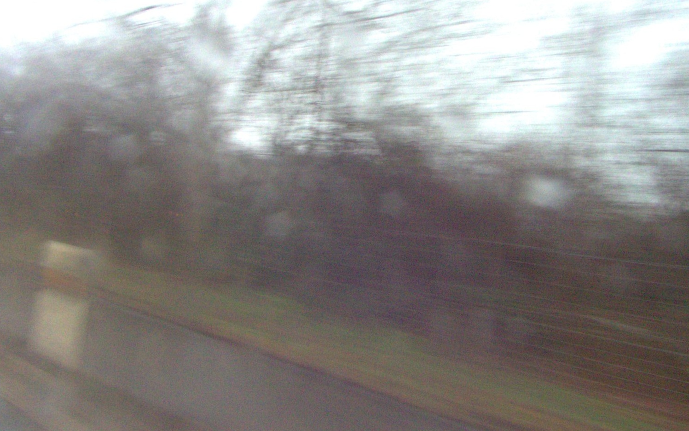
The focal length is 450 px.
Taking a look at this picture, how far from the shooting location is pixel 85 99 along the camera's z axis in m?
12.0

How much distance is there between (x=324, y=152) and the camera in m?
9.52

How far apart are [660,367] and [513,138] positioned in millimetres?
3649

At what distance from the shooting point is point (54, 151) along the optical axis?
13.8 meters

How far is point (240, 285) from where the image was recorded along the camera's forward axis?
34.2 ft

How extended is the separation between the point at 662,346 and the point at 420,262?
3777 mm

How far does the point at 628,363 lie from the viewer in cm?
679

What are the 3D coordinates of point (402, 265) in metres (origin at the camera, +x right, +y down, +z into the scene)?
(1.09, 0.89, 8.42)

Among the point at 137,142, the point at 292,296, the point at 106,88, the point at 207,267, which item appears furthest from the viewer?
the point at 137,142

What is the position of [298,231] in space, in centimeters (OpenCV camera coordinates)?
(-87, 30, 869)

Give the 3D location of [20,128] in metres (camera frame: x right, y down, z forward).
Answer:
(-9.51, -2.44, 13.93)

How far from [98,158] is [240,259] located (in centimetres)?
608

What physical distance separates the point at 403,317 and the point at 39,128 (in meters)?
12.4

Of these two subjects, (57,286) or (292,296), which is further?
(292,296)

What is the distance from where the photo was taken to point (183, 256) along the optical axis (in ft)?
36.8

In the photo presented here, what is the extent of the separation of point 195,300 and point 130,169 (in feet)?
23.2

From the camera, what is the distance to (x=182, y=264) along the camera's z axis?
11.5m

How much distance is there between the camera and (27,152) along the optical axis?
15911mm

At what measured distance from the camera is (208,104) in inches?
422

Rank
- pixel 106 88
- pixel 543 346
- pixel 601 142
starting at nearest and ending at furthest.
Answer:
pixel 601 142 → pixel 543 346 → pixel 106 88

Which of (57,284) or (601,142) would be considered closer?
(57,284)

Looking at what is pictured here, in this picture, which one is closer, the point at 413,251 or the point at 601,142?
the point at 601,142

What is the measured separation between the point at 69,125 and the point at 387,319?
1029cm
